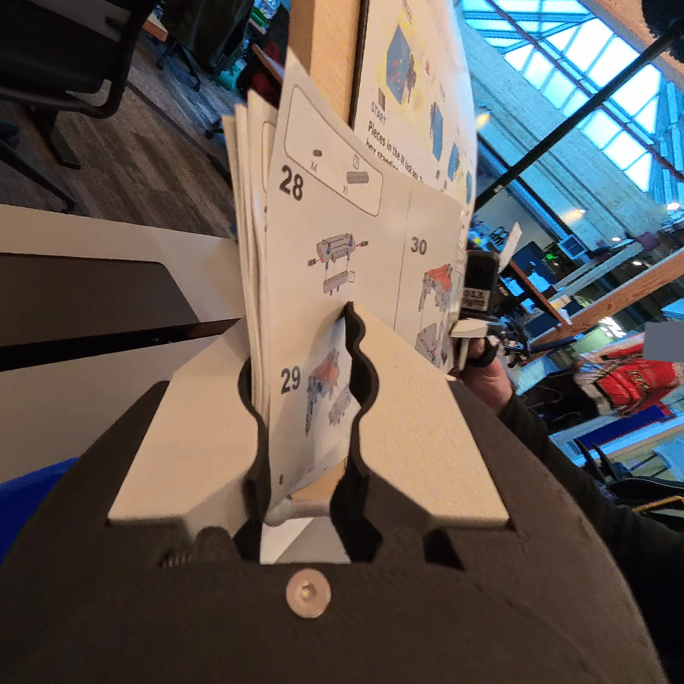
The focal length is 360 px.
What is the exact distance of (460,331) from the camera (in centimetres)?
38.4

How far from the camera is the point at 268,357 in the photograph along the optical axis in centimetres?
10.0

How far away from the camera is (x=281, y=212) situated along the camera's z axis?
9.8 cm

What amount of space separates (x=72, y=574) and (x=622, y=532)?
0.65 metres

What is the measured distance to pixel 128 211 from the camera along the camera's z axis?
1.57 metres

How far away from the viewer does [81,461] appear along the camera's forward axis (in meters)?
0.07

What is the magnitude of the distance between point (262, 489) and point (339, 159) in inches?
4.06

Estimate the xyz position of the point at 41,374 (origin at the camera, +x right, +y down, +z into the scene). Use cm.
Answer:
(-22.9, 2.5, 25.1)

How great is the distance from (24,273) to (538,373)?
5.32 metres

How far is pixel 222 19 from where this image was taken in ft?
9.06

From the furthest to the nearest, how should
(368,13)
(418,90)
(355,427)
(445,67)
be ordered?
(445,67) → (418,90) → (368,13) → (355,427)

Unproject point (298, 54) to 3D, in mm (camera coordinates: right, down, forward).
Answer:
(-15, -89, 111)

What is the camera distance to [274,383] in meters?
0.10

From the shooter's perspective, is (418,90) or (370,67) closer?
(370,67)

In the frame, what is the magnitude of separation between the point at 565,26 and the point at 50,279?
7098mm

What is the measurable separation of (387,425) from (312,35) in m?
0.12

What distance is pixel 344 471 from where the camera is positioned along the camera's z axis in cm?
16.3

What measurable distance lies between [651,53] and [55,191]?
2.17 metres

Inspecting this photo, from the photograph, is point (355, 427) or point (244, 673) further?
point (355, 427)

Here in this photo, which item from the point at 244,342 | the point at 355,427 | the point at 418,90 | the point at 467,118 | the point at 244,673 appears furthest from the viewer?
the point at 467,118

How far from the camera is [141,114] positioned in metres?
2.25

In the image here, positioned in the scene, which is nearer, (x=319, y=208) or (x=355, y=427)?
(x=355, y=427)

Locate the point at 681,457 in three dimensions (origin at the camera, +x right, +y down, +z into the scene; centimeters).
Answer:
(298.9, 103.5, 349.1)
